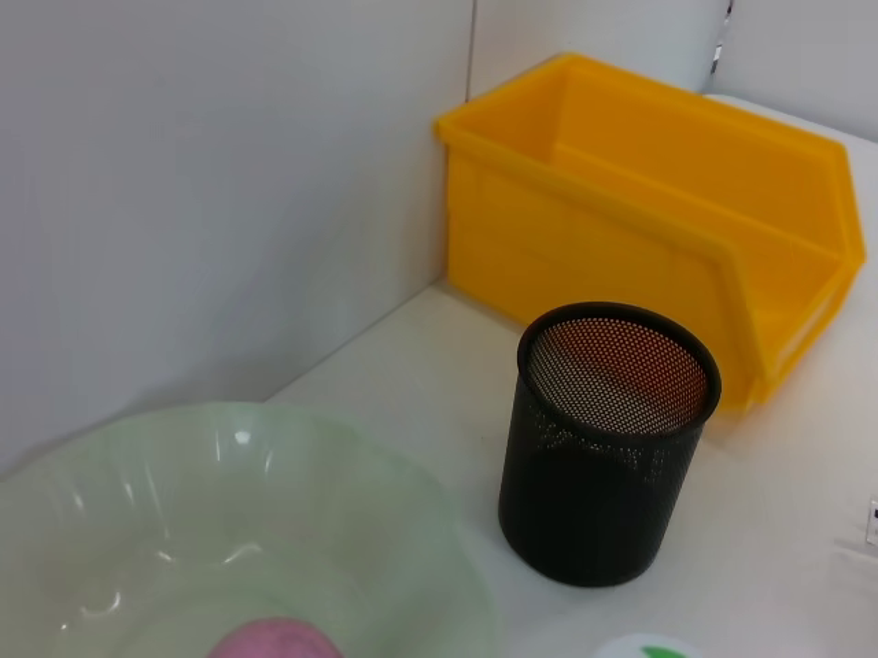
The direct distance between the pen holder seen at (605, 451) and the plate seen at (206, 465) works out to 176 millimeters.
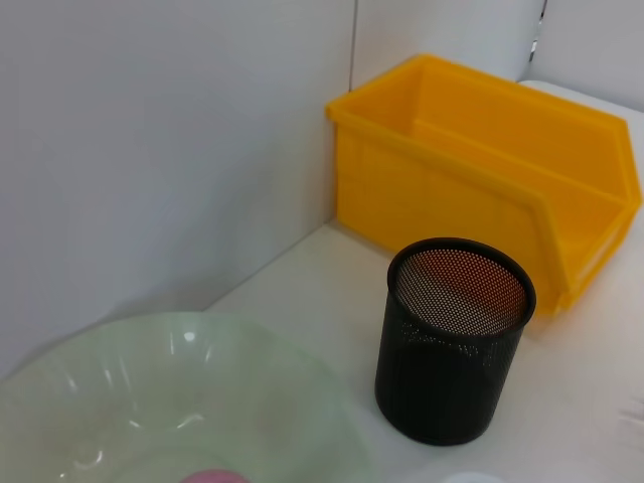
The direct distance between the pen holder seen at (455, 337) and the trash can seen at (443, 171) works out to 154 millimeters.
